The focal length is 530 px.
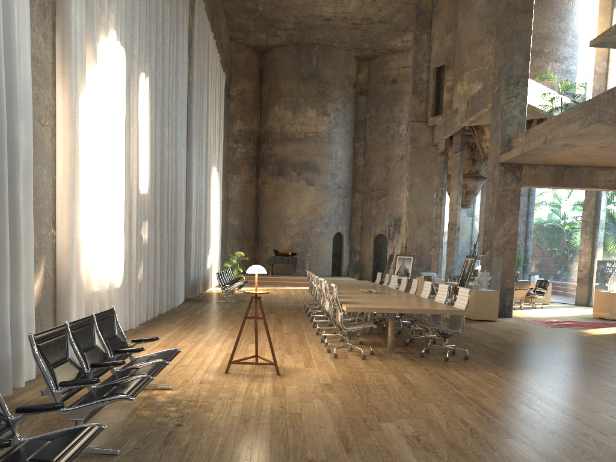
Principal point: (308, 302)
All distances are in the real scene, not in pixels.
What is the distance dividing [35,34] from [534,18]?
14873 millimetres

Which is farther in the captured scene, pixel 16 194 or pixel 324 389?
pixel 324 389

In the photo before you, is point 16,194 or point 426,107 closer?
point 16,194

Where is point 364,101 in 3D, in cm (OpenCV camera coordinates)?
(296, -1058, 2780)

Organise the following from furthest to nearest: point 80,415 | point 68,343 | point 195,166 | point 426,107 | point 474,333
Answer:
point 426,107 > point 195,166 > point 474,333 > point 68,343 > point 80,415

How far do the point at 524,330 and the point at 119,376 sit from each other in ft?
29.6

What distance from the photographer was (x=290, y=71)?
84.4 feet

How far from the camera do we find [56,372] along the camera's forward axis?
3759mm

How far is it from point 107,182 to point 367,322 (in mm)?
4111

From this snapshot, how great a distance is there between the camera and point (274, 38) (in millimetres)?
25084

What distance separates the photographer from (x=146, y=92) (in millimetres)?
9324

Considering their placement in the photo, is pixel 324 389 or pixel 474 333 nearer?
pixel 324 389

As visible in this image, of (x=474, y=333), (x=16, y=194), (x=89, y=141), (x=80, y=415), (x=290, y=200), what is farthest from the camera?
(x=290, y=200)

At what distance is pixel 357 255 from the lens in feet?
93.6

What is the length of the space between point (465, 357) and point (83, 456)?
550cm

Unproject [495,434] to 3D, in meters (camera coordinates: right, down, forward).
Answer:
(1.56, 1.09, 4.39)

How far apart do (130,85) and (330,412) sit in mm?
6448

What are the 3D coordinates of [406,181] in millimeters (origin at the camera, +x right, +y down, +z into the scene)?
(3750, -4618, 20156)

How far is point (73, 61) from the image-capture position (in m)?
6.07

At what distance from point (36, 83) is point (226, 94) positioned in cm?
2011

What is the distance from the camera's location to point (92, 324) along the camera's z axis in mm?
4662

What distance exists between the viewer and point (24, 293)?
5141 mm

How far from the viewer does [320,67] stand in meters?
25.7
